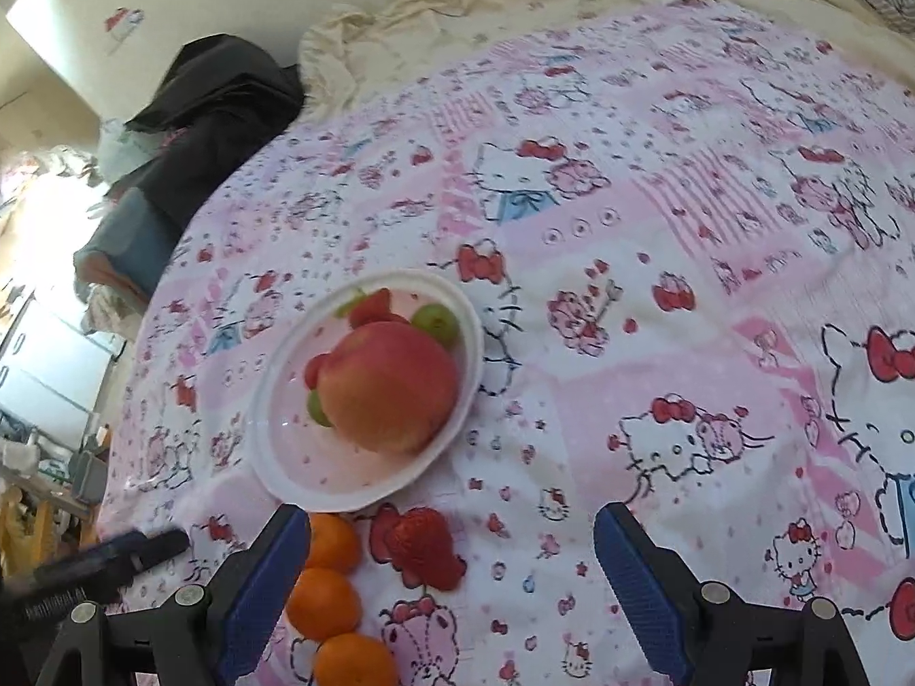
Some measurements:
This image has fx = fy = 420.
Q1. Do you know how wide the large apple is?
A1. 7.9 cm.

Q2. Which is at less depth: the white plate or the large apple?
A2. The large apple.

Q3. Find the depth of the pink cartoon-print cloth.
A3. 19.4 cm.

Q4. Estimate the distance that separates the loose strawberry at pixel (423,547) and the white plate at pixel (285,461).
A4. 14.7 cm.

